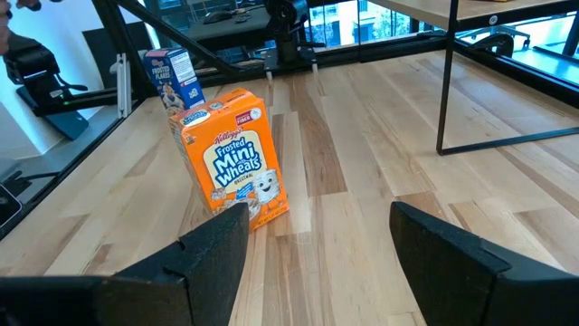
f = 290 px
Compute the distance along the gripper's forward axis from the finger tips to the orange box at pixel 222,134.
13.3 centimeters.
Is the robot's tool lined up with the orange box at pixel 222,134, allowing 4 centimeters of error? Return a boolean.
False
